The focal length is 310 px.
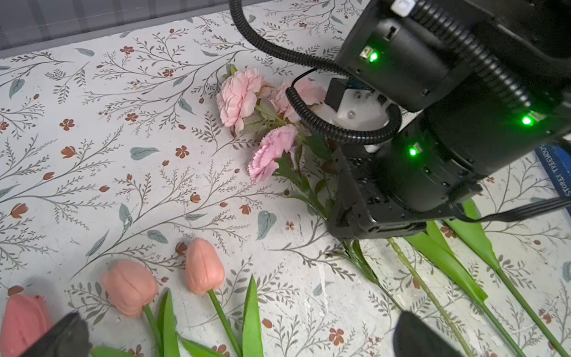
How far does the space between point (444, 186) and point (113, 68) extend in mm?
408

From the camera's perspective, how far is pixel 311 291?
1.033ft

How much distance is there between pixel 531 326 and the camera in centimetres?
35.5

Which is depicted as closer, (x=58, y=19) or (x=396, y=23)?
(x=396, y=23)

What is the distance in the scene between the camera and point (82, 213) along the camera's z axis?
29.2 cm

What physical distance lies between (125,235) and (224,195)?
4.22 inches

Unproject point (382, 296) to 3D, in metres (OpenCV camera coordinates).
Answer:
(0.088, 0.104, 0.330)

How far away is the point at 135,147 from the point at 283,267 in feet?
0.677

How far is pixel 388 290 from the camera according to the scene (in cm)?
33.5

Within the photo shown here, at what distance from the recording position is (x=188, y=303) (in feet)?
0.919

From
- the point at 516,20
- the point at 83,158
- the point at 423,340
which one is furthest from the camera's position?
the point at 83,158

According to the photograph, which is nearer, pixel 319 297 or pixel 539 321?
pixel 319 297

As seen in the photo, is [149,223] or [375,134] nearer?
[375,134]

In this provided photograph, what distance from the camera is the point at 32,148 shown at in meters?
0.311

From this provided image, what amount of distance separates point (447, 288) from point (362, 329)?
0.342ft

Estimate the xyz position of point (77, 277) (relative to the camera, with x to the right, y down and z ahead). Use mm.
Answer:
(-187, 83, 265)

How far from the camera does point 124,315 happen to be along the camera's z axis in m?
0.250

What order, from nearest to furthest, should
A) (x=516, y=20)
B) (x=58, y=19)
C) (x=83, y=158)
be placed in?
(x=516, y=20)
(x=83, y=158)
(x=58, y=19)

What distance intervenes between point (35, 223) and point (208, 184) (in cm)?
17.3

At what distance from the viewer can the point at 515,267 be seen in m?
0.386

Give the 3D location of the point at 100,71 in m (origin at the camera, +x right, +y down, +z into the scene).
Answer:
(-0.252, -0.136, 0.386)

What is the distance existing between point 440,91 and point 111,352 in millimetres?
272

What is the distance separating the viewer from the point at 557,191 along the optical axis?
0.459m
